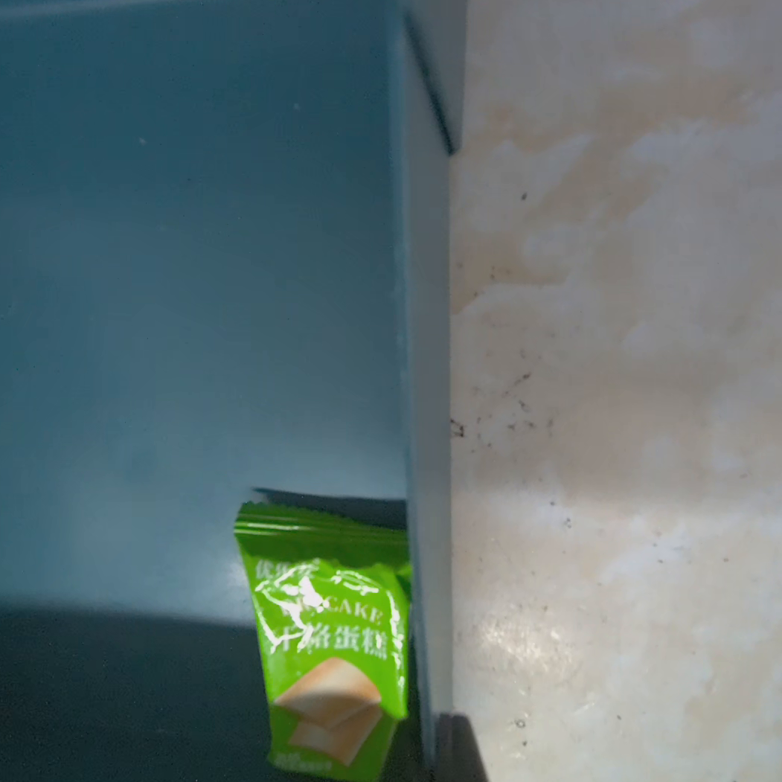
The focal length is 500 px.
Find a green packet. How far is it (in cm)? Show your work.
Pixel: (329, 569)
Edge pixels: (317, 775), (323, 513)
Apparent size = sqrt((323 - 317)^2 + (775 - 513)^2) = 262 px
Physical size: about 6.8 cm
Distance from the camera = focal length * physical size / apparent size = 500 * 6.8 / 262 = 13.0 cm
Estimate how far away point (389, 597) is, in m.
0.119
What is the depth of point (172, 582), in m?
0.147
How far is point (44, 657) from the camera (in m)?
0.161
